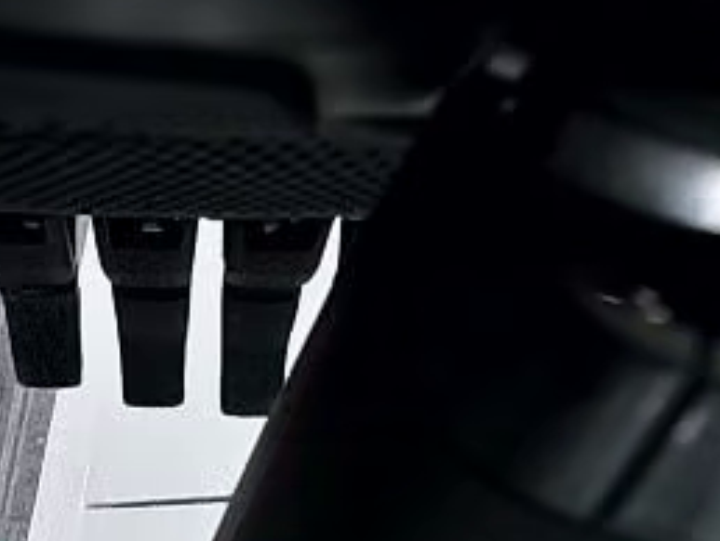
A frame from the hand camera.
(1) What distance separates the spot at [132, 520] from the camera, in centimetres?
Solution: 50.4 centimetres
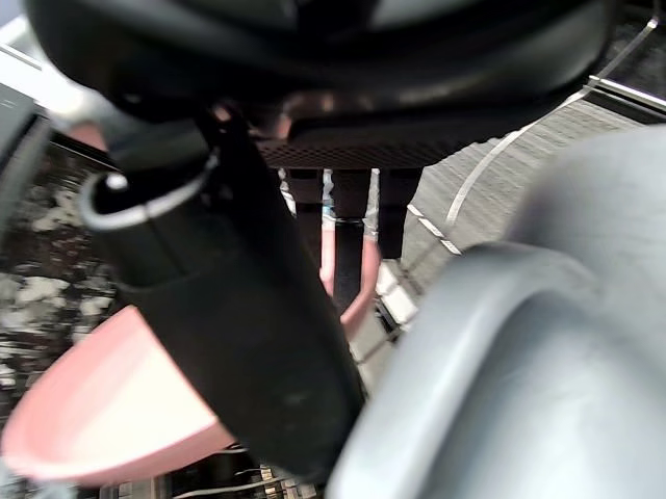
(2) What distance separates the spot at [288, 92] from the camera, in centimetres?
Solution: 5.0 centimetres
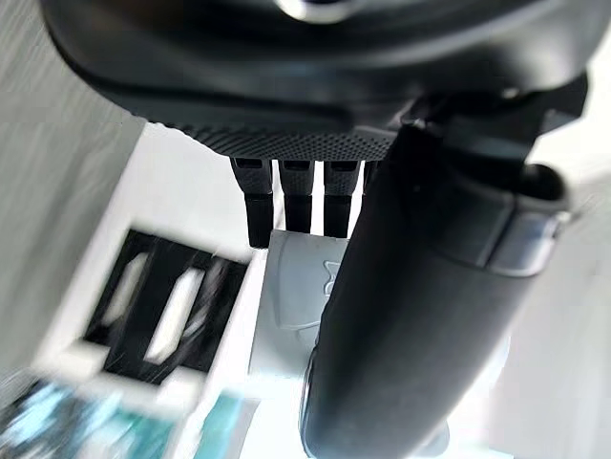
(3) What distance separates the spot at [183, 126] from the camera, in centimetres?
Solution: 6.7 centimetres
